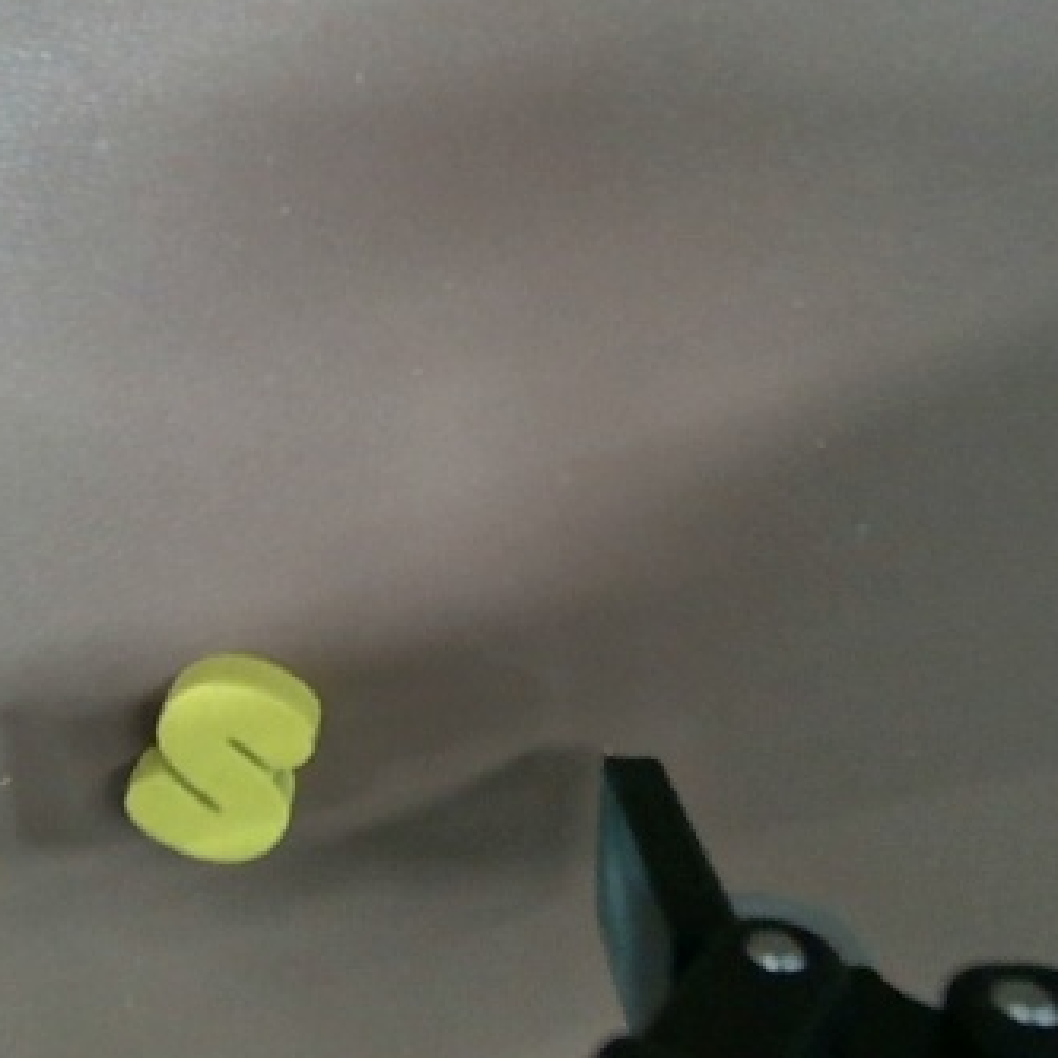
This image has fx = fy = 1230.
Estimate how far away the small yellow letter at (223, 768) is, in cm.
15.4
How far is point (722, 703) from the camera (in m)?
0.15
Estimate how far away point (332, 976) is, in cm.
16.5
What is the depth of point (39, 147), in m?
0.14
